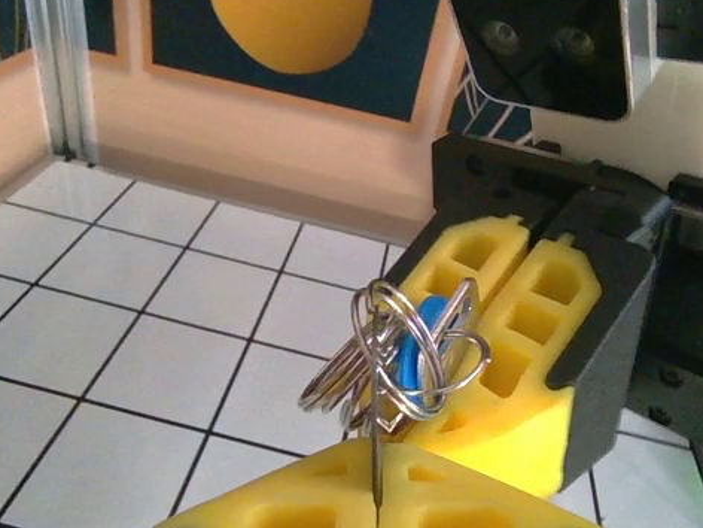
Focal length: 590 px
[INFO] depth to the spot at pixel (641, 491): 46.6 cm
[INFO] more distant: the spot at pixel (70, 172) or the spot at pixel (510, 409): the spot at pixel (70, 172)
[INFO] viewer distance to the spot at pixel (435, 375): 11.3 cm
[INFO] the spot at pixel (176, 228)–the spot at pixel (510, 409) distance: 56.2 cm
